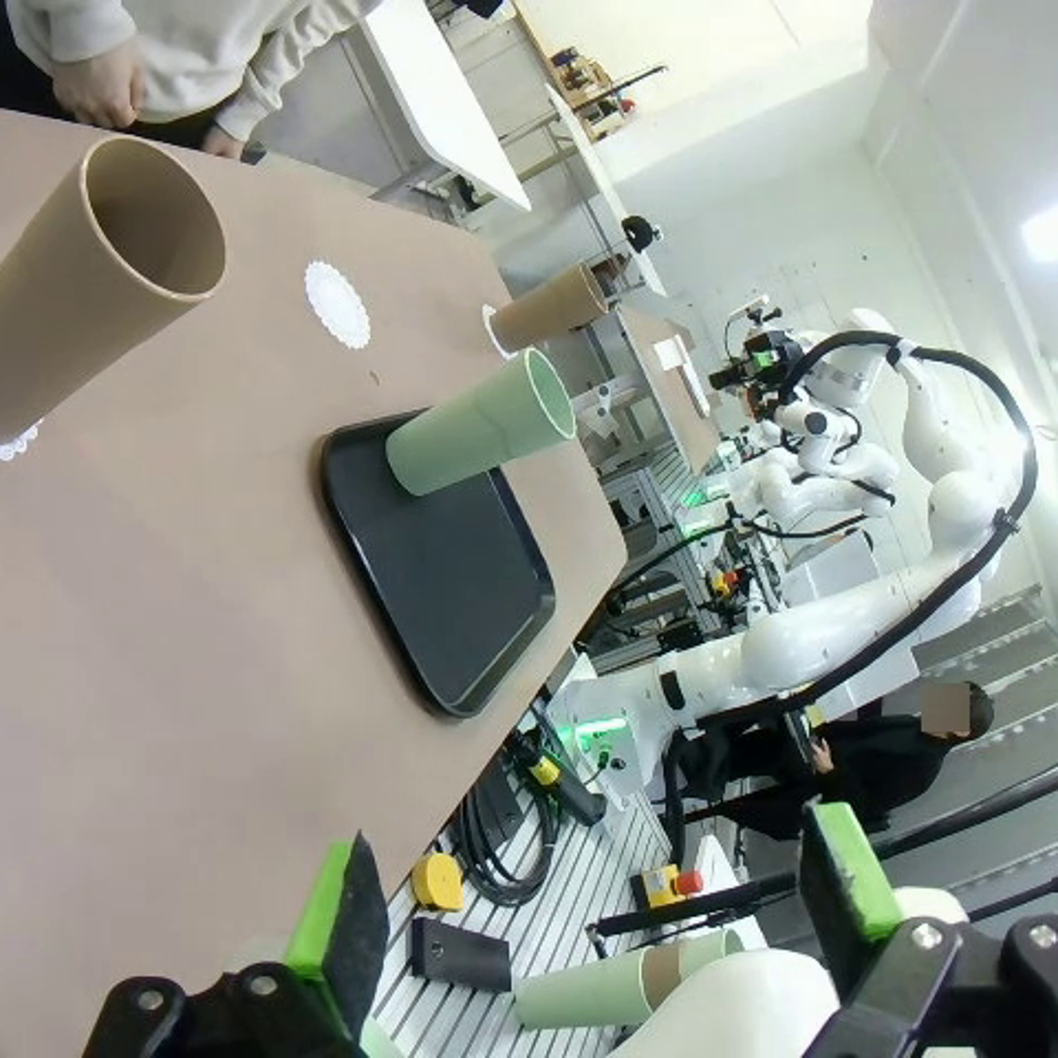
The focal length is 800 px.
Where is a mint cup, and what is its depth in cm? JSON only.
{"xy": [516, 413], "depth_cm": 64.6}
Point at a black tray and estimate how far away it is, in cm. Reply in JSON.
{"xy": [452, 567], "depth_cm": 74.2}
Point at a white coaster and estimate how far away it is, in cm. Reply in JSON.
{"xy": [336, 303], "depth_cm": 72.6}
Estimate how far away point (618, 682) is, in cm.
119.6
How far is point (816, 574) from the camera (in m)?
2.776
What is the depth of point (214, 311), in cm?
54.8
